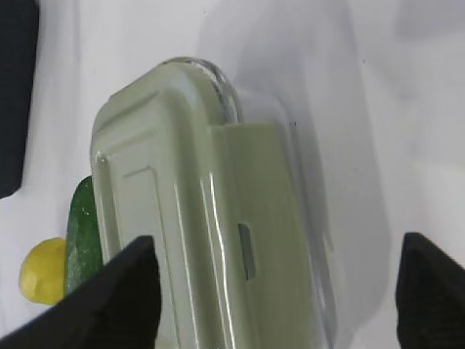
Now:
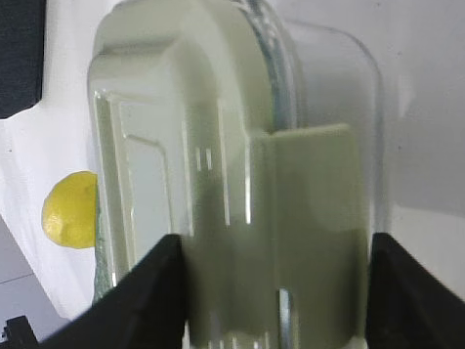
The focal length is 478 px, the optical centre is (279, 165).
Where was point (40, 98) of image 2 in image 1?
[20, 186]
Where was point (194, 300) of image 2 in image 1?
moved
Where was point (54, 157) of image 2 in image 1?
[28, 237]
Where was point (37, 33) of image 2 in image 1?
[21, 131]
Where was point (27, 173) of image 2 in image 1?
[2, 258]
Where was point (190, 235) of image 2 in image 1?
moved
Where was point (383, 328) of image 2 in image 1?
on the gripper
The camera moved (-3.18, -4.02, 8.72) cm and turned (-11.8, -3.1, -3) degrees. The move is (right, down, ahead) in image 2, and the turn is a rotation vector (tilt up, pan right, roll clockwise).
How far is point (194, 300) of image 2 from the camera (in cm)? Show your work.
Same point in image 1: it moved, so can't triangulate
Depth by eye ~ 11.4 cm
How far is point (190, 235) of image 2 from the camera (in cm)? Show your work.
Same point in image 1: it moved, so can't triangulate
Depth by eye ~ 10.9 cm
